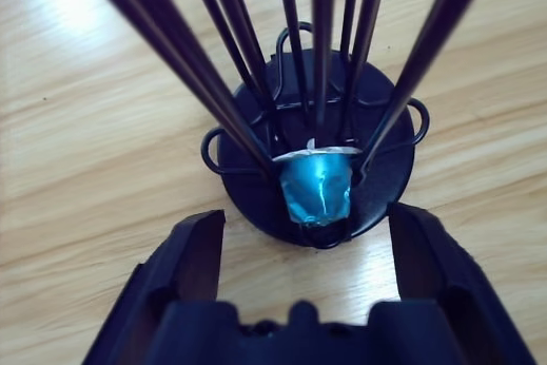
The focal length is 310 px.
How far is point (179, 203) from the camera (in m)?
0.19
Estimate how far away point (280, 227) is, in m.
0.18
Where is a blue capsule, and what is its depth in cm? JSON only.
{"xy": [316, 188], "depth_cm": 11.1}
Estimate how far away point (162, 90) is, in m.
0.19
